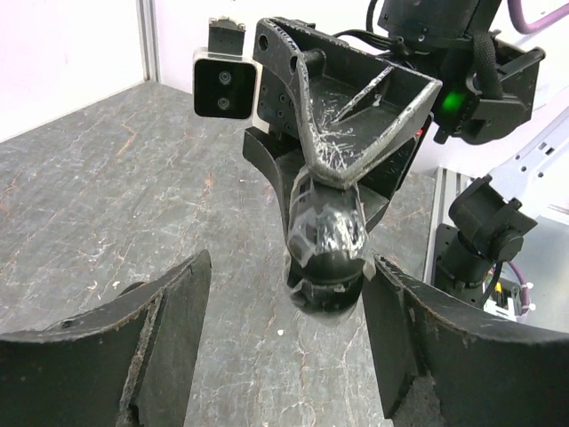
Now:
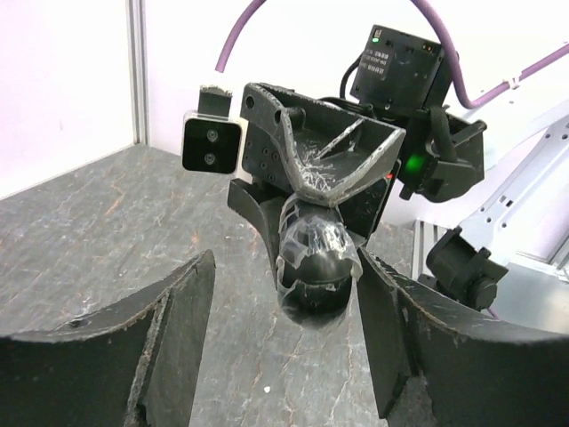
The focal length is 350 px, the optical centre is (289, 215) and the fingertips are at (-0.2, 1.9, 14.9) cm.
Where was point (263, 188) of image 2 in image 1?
[280, 138]
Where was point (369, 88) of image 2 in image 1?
[400, 16]
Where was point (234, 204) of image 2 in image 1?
[249, 155]
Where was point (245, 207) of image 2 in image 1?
[261, 161]
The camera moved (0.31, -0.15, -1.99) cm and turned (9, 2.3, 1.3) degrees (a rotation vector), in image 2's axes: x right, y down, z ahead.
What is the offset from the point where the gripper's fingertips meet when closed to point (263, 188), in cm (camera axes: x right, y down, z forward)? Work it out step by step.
In image 1: (280, 138)
Lens distortion: small
With the camera's turn undone = (280, 138) rotated by (-9, -2.3, -1.3) degrees = (265, 194)
Disparity in y = 194 - 188 = 6 px, too small to triangulate
Depth ~ 23.5 cm
Right of the camera = (x - centre x) * depth / focal length = (263 - 289) * 23.5 / 350 = -1.7 cm
Down from the camera = (y - centre y) * depth / focal length = (188 - 215) * 23.5 / 350 = -1.8 cm
From the fingertips = (right, down, depth) - fingertips = (-1.7, -1.8, 23.5) - (-0.2, 1.9, 14.9) = (-1.5, -3.7, 8.6) cm
Between the fingers? no
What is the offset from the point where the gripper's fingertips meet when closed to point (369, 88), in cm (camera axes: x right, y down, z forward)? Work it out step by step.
In image 1: (400, 16)
Lens distortion: small
With the camera's turn undone = (400, 16) rotated by (-9, -2.3, -1.3) degrees = (374, 83)
Disparity in x = 374 - 369 = 5 px, too small to triangulate
Depth ~ 24.2 cm
Right of the camera = (x - centre x) * depth / focal length = (369 - 289) * 24.2 / 350 = 5.5 cm
Down from the camera = (y - centre y) * depth / focal length = (88 - 215) * 24.2 / 350 = -8.8 cm
From the fingertips = (right, down, depth) - fingertips = (5.5, -8.8, 24.2) - (-0.2, 1.9, 14.9) = (5.7, -10.7, 9.3) cm
Between the fingers? no
